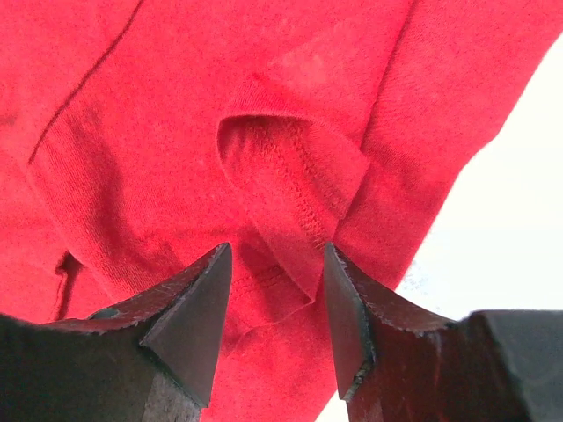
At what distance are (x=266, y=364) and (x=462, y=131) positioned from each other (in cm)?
14.2

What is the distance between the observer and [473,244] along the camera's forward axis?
16.4 centimetres

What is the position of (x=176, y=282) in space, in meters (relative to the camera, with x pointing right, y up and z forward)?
(-0.032, -0.021, 0.100)

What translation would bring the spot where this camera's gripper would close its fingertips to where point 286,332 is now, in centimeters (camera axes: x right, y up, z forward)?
(0.4, -4.2, 2.0)

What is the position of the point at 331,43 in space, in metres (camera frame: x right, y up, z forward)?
(0.017, 0.065, 0.136)

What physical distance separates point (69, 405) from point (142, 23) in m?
0.14

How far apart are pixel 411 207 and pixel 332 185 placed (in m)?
0.04

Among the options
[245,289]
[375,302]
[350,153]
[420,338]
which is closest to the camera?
[420,338]

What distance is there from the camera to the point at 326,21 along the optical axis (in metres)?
0.14

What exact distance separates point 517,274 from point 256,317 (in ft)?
0.42

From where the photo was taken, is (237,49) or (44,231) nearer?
(237,49)

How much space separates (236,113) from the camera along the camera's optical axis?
12.8cm

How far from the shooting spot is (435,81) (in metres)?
0.14

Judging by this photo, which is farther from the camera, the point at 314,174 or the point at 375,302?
the point at 314,174

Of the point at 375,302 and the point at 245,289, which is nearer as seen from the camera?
the point at 375,302

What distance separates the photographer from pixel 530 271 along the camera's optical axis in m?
0.17

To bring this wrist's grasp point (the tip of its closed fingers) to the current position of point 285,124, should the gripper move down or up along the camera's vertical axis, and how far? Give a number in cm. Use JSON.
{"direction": "up", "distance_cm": 5.3}

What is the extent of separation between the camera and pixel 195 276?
0.344 feet

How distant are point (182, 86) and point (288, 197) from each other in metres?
0.07

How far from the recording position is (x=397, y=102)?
0.472ft

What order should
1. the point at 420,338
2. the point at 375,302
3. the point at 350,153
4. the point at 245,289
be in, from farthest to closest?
the point at 245,289
the point at 350,153
the point at 375,302
the point at 420,338

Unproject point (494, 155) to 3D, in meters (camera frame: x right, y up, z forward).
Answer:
(0.092, 0.024, 0.153)

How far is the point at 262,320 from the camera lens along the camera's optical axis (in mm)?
165

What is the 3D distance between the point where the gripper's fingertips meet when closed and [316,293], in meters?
0.03

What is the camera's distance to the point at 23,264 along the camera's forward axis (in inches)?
6.67

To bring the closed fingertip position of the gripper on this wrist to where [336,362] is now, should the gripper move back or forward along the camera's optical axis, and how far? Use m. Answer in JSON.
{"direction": "back", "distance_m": 0.040}

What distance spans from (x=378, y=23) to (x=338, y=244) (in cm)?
9.4
